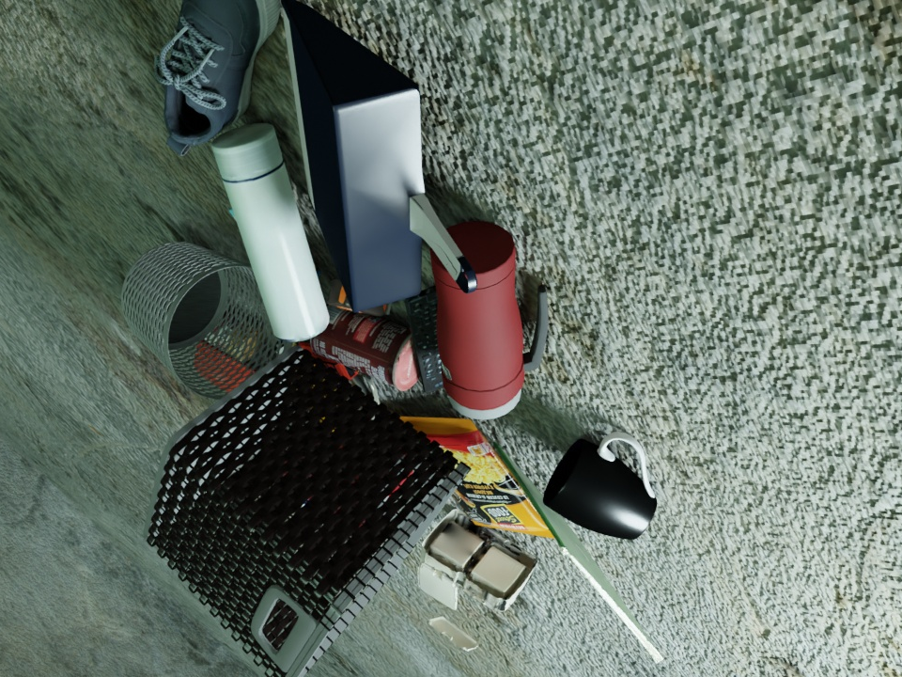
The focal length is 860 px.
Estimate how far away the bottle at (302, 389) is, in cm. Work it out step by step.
Edge pixels: (308, 348), (309, 438)
Actual size ~ 12.0 cm
Size in pixels = sqrt((309 - 308)**2 + (438 - 348)**2) = 90 px
Depth = focal length * actual size / size in pixels = 860 * 12.0 / 90 = 114.7 cm
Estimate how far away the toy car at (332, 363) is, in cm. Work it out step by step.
Edge pixels: (299, 342), (359, 379)
Actual size ~ 8.9 cm
Size in pixels = sqrt((359 - 299)**2 + (379 - 342)**2) = 70 px
Depth = focal length * actual size / size in pixels = 860 * 8.9 / 70 = 109.3 cm
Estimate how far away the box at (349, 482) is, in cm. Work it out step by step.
Edge pixels: (281, 467), (428, 467)
Actual size ~ 20.4 cm
Size in pixels = 428 - 281 = 147 px
Depth = focal length * actual size / size in pixels = 860 * 20.4 / 147 = 119.3 cm
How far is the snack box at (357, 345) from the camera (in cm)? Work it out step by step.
Edge pixels: (311, 338), (417, 382)
Actual size ~ 13.0 cm
Size in pixels = sqrt((417 - 311)**2 + (382 - 338)**2) = 115 px
Depth = focal length * actual size / size in pixels = 860 * 13.0 / 115 = 97.2 cm
